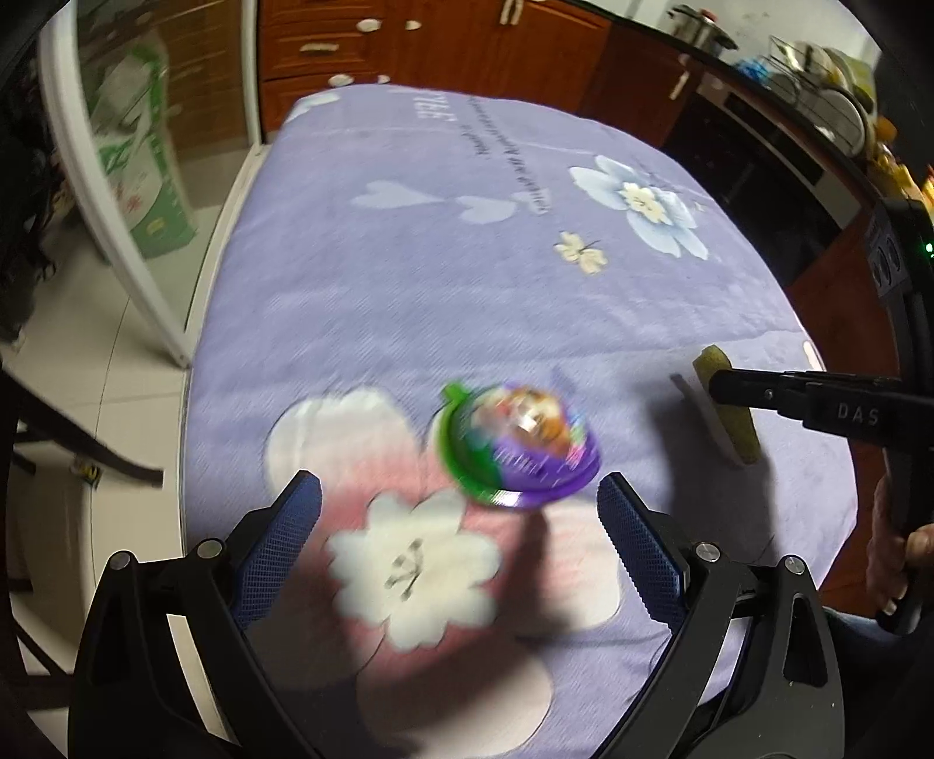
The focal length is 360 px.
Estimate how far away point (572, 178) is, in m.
0.28
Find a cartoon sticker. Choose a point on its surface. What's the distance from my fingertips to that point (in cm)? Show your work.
Where the fingertips would meet: pixel (455, 472), depth ≈ 13.1 cm
Cartoon sticker: pixel (520, 447), depth ≈ 12.2 cm
Forward = object depth − fingertip depth = 12.2 − 13.1 = -0.9 cm
Right of the fingertips ≈ 2.3 cm
Down from the fingertips ≈ -1.1 cm
Distance = √(forward² + right² + down²) = √((-0.9)² + 2.3² + (-1.1)²) = 2.7 cm
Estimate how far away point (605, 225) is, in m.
0.25
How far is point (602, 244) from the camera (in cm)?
23.7
